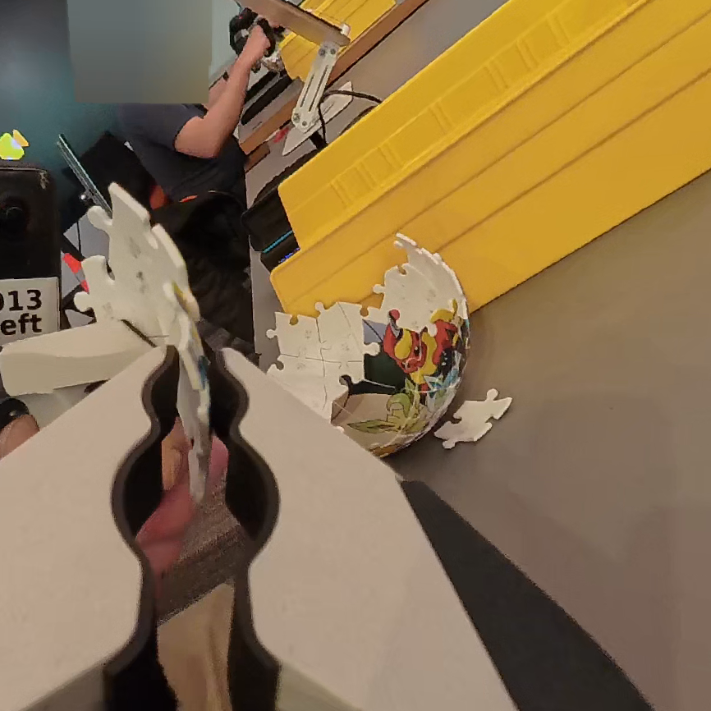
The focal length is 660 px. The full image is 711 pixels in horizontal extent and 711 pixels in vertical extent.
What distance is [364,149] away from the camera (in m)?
0.58

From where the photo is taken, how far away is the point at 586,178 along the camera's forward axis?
412mm

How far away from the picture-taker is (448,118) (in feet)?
1.90

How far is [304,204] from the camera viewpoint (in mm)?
597

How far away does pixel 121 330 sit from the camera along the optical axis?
164mm

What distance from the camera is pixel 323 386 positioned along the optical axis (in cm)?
42.7

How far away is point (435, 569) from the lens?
84mm

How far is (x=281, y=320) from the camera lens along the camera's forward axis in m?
0.42

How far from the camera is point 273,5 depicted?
125.7cm
